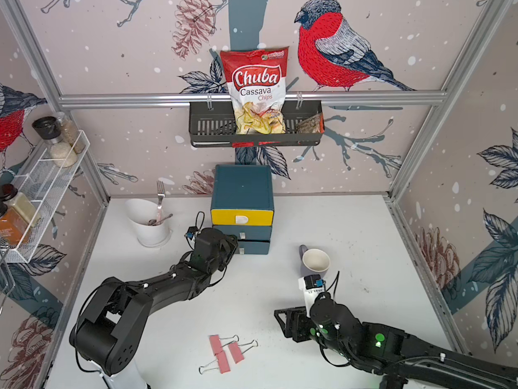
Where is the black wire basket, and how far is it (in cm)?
(307, 129), 90.8 cm
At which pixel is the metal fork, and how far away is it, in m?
(161, 187), 1.043 m
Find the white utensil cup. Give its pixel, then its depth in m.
(156, 233), 1.001 m
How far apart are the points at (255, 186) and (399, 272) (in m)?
0.555
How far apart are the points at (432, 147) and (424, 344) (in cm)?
77.2
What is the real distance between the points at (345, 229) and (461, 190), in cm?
36.2
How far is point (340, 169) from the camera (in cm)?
121.3
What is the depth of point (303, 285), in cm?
70.2
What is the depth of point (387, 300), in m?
0.939
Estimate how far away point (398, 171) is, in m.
1.193
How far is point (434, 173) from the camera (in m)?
1.040
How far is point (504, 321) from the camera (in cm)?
77.6
